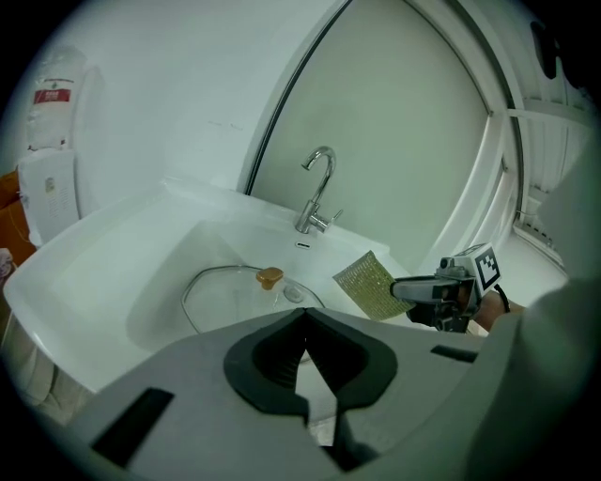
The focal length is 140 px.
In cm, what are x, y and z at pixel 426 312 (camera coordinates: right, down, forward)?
(20.6, 12.0, 17.4)

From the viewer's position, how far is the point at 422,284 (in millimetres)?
163

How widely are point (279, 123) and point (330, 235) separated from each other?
50.1cm

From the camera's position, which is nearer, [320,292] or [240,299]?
[240,299]

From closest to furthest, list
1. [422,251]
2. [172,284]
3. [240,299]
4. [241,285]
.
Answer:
[172,284], [240,299], [241,285], [422,251]

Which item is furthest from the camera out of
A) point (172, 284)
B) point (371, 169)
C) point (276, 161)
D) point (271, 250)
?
point (371, 169)

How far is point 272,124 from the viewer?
18.24 inches

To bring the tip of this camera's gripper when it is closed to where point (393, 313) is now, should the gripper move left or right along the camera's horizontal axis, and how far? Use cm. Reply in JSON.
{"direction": "right", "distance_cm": 15.0}

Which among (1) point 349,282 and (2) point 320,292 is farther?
(2) point 320,292

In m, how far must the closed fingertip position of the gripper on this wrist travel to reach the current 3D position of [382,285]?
0.154

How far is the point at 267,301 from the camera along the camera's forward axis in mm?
360

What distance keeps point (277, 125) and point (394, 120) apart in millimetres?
586

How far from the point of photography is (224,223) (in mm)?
361

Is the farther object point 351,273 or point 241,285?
point 241,285

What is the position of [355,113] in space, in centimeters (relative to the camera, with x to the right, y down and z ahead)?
(23.7, -56.5, 48.3)

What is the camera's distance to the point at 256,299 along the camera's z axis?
0.347 metres

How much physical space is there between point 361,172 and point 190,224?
70.6 cm

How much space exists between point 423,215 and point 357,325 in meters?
1.160

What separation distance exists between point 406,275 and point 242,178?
2.676 ft

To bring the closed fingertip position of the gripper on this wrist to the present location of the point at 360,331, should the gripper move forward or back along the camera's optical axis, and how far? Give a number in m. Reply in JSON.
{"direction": "back", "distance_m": 0.050}

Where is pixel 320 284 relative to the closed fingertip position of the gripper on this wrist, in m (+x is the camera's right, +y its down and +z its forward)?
(0.060, 0.108, 0.390)

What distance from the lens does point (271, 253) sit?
17.04 inches

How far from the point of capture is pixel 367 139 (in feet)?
1.793

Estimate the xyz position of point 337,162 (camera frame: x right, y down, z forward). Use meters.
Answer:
(0.159, -0.349, 0.578)

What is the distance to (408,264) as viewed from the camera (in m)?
1.056

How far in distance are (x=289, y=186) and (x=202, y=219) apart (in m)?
0.385

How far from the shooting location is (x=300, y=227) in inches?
18.84
